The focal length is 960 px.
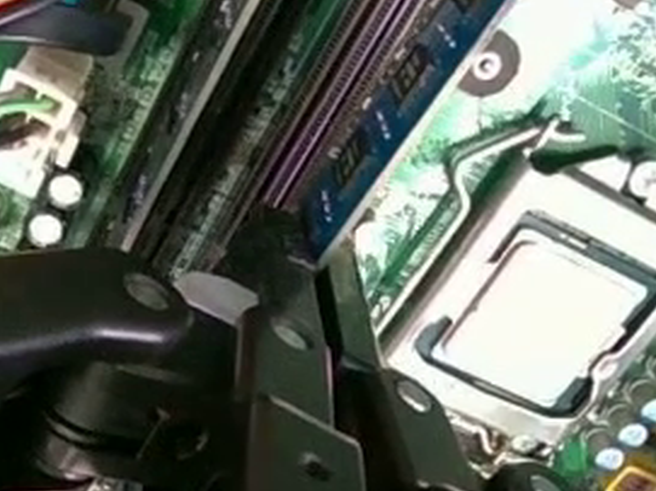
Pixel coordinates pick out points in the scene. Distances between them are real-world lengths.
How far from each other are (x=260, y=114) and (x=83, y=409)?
0.079 meters

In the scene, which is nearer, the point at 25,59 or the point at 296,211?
the point at 25,59

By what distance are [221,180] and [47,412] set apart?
76mm

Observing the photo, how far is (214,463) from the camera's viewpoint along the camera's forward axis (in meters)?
0.105

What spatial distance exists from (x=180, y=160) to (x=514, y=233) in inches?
2.55

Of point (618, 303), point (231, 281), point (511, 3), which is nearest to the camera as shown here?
point (231, 281)

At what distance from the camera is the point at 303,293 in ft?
0.459

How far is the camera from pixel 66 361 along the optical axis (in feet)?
0.339

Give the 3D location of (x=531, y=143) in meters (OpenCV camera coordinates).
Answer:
(0.036, -0.018, 0.182)

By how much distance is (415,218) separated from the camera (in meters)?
0.188

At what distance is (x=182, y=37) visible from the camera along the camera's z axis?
0.546 feet

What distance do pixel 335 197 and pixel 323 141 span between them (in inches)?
0.46

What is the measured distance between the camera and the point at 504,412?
206 millimetres

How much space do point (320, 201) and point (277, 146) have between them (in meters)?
0.013

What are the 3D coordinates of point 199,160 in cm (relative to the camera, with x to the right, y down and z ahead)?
(-2.3, -1.5, 17.2)

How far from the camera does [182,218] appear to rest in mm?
179

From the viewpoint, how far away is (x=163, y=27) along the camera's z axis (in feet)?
0.548

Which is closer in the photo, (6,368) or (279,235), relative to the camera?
(6,368)

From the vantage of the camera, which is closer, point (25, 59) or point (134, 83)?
point (25, 59)

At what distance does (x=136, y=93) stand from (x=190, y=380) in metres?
0.073

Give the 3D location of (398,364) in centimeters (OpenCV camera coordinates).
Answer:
(1.4, 2.4, 19.8)

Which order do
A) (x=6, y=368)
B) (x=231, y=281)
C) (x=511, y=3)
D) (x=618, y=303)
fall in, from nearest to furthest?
(x=6, y=368) < (x=231, y=281) < (x=511, y=3) < (x=618, y=303)

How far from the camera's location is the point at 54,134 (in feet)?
0.498
